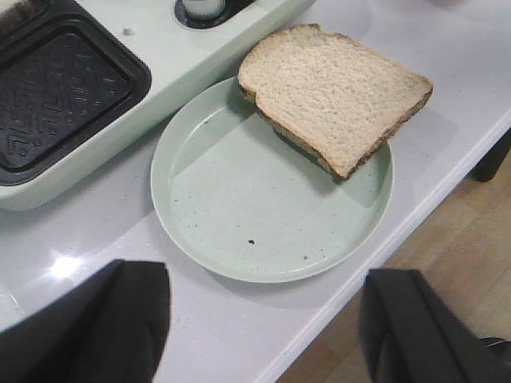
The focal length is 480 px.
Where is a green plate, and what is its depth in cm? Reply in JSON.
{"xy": [243, 202], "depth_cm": 37.1}
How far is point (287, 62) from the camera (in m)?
0.396
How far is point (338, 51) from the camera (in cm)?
39.9
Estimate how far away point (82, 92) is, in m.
0.365
